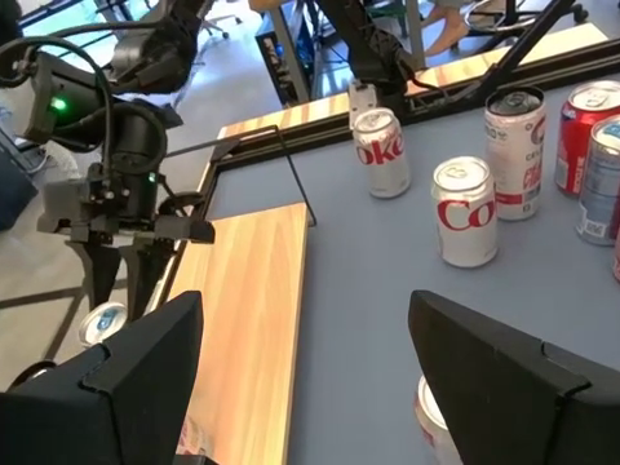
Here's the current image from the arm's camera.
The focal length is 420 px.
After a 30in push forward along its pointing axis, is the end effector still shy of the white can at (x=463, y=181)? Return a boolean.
False
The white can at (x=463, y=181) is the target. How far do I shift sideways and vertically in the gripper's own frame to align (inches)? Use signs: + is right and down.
[7.6, 1.5]
